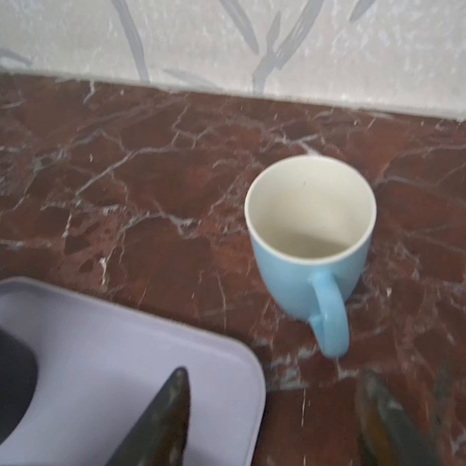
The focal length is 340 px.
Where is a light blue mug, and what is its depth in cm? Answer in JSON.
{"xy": [309, 203], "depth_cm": 25.5}
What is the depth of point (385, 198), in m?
0.349
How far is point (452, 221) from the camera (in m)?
0.324
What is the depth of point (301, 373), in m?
0.249
